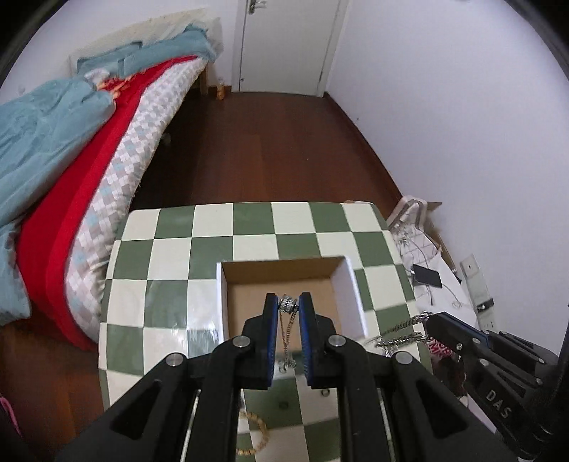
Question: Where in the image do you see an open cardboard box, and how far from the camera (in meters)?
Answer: x=350, y=284, 0.288 metres

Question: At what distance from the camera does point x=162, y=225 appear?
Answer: Approx. 0.363 metres

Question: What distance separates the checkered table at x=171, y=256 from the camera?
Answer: Approx. 0.335 metres

